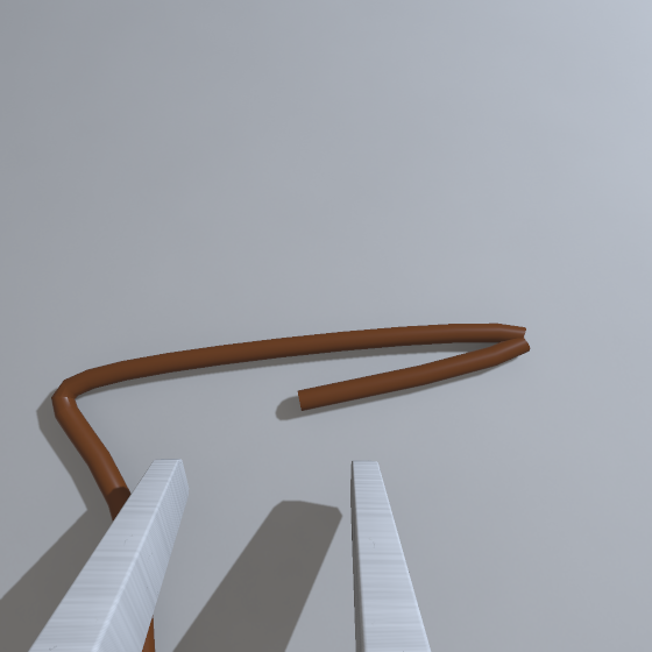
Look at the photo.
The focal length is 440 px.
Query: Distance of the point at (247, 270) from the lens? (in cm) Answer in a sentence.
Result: Seen from the camera, the point at (247, 270) lies at a depth of 13.5 cm.
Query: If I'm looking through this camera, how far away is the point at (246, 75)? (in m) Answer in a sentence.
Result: In camera coordinates, the point at (246, 75) has a depth of 0.161 m.
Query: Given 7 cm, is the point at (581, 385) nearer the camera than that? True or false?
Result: False
